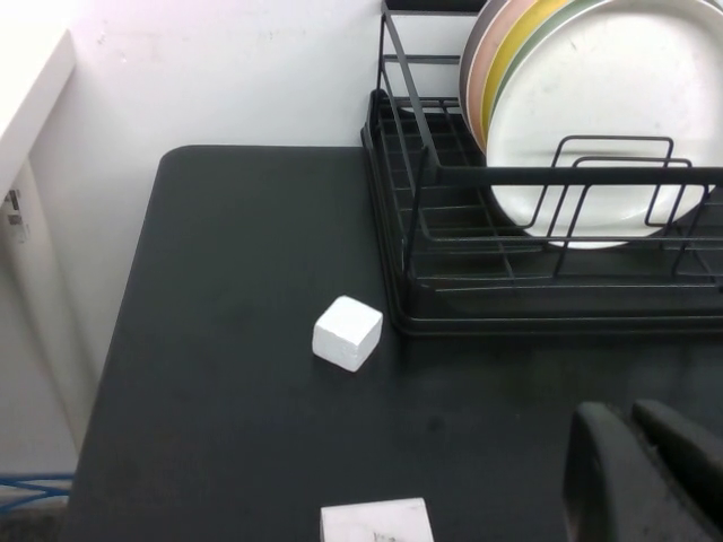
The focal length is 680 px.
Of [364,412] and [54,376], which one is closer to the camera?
[364,412]

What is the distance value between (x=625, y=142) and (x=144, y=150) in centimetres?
46.7

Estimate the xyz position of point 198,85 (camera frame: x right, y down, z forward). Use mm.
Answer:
(-156, -192, 672)

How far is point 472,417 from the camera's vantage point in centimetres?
43.2

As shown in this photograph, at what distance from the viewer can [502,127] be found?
1.789 feet

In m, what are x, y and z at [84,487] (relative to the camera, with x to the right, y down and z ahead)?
(-0.152, 0.116, 0.384)

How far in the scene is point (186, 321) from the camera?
1.610 feet

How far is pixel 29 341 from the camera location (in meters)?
0.851

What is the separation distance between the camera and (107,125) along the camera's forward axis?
0.696m

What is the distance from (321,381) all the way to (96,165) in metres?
0.416

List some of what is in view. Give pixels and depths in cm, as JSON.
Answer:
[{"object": "rack", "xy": [452, 288], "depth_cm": 47.9}]

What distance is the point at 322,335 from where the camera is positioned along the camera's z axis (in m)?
0.454

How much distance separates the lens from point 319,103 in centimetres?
68.8

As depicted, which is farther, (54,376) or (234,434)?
(54,376)

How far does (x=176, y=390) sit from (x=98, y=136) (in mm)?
372

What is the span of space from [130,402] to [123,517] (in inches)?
3.20

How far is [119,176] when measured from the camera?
2.406 feet

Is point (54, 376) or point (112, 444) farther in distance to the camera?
point (54, 376)
